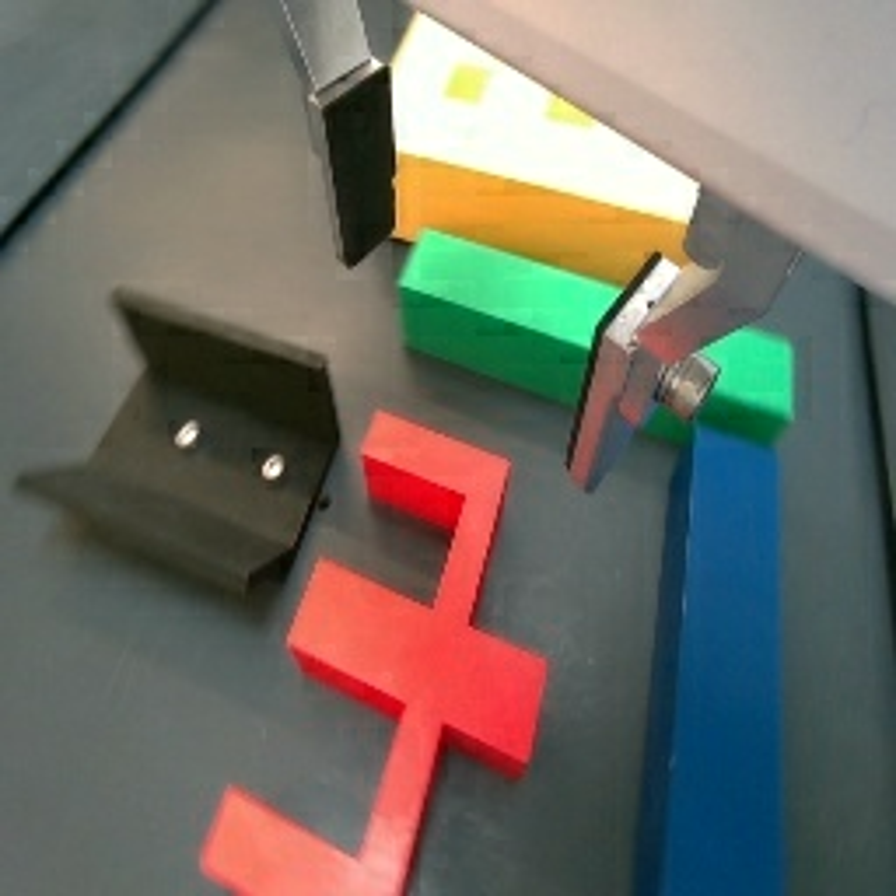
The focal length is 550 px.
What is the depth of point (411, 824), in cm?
18.9
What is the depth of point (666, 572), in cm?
24.9
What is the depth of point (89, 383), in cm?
31.1
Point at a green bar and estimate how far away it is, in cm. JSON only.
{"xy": [526, 323], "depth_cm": 27.8}
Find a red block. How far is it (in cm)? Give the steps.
Position in the image: (463, 687)
Edges: (289, 643), (533, 739)
Size in pixels = √((533 − 289)² + (739 − 643)²) = 262 px
Physical size ≈ 9.8 cm
Depth = focal length × physical size / size in pixels = 550 × 9.8 / 262 = 20.6 cm
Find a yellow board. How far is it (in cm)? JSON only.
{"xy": [488, 155], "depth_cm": 31.0}
